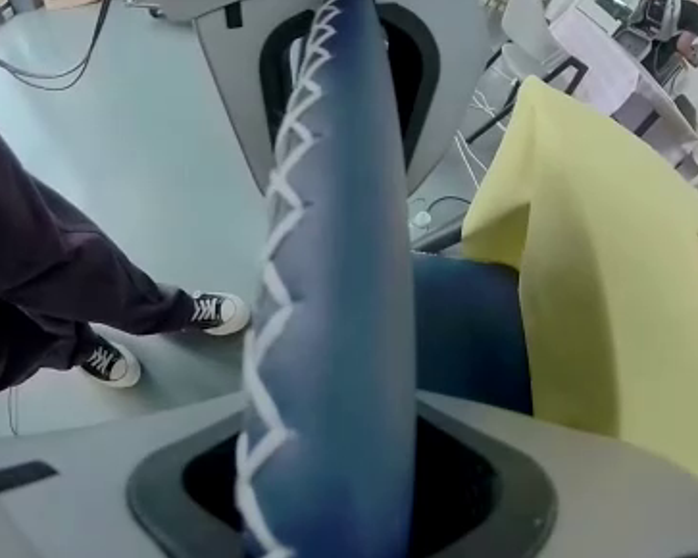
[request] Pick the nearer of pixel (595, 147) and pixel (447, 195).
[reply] pixel (595, 147)
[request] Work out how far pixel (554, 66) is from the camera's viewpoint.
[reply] 83.2 cm
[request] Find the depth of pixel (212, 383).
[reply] 82.8 cm
